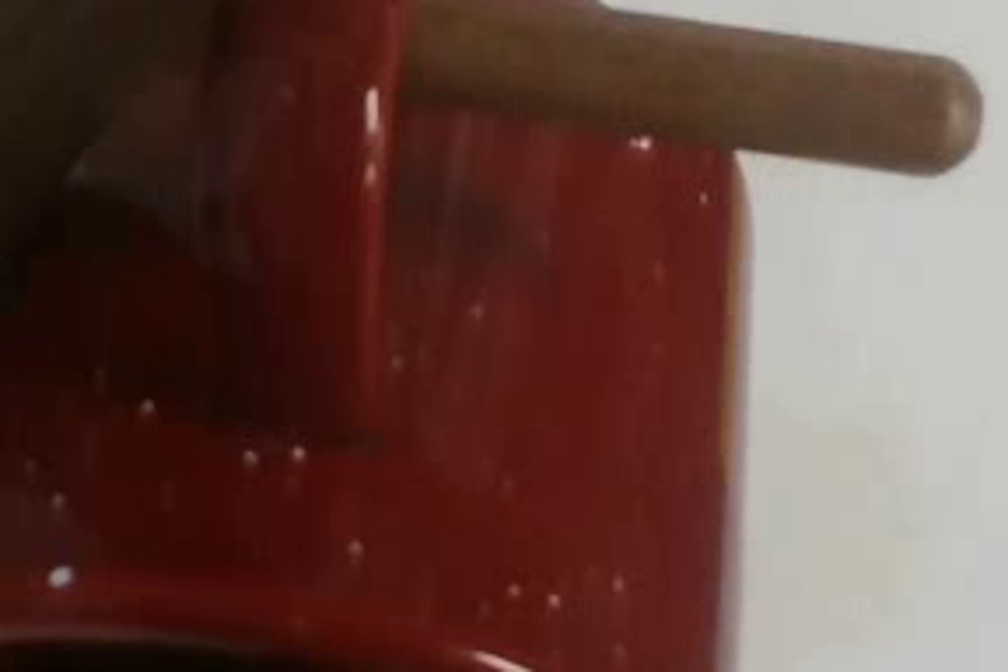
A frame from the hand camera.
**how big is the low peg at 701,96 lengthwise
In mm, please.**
42

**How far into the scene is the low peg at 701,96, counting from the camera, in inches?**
6.0

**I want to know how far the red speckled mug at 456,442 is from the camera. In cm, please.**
17.3

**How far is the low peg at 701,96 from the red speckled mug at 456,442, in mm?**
37

